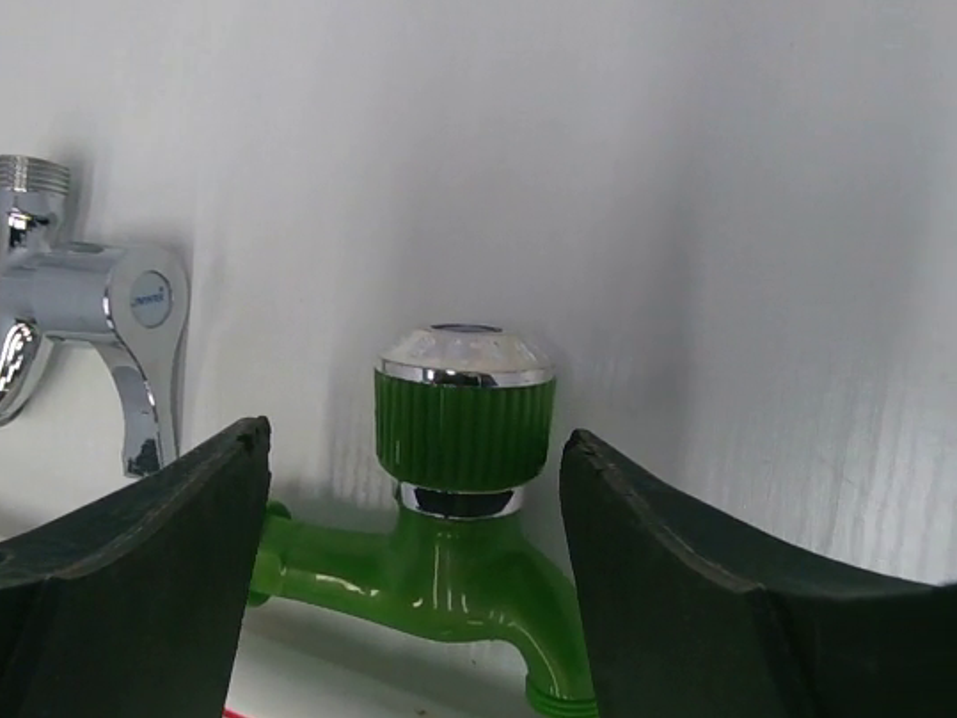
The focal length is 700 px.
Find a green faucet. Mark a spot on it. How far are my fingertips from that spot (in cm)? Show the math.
Where the fingertips would meet: at (410, 445), depth ≈ 14.9 cm
Green faucet: at (466, 393), depth ≈ 14.2 cm
Forward = object depth - fingertip depth = 14.2 - 14.9 = -0.7 cm
Right of the fingertips ≈ 1.1 cm
Down from the fingertips ≈ -1.1 cm
Distance = sqrt(forward^2 + right^2 + down^2) = sqrt((-0.7)^2 + 1.1^2 + (-1.1)^2) = 1.7 cm
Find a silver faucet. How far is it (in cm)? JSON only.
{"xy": [114, 299], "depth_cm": 17.6}
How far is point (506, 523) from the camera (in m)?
0.151
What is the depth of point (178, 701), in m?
0.098
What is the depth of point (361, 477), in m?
0.180
